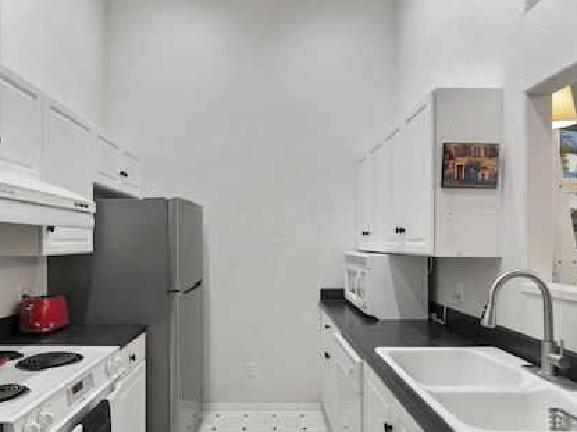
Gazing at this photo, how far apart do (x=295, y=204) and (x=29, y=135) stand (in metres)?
2.15

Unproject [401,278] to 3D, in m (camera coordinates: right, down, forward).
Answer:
(0.73, 0.41, 2.82)

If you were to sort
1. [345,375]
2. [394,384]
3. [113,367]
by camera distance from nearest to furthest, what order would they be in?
[394,384] < [113,367] < [345,375]

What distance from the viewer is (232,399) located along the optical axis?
11.6 ft

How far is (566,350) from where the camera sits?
1663 mm

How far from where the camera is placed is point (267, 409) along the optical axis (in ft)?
11.6

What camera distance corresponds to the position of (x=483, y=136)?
215cm

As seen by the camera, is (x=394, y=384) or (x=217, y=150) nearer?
(x=394, y=384)

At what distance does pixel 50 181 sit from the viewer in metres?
2.14

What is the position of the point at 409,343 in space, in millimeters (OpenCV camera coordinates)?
(597, 640, 2131)

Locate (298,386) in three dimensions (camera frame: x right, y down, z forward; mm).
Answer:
(77, 1464, 3583)

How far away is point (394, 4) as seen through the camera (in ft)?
12.5

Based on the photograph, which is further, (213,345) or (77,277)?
(213,345)

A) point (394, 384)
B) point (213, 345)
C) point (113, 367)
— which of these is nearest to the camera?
point (394, 384)

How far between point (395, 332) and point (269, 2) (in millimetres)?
2923

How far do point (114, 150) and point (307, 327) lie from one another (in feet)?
6.88

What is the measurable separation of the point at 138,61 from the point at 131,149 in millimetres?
761

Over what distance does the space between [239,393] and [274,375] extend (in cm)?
33

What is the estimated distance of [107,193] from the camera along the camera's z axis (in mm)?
3242

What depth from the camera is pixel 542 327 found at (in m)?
1.76

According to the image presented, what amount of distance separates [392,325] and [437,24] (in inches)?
78.4

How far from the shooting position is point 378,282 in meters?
2.80
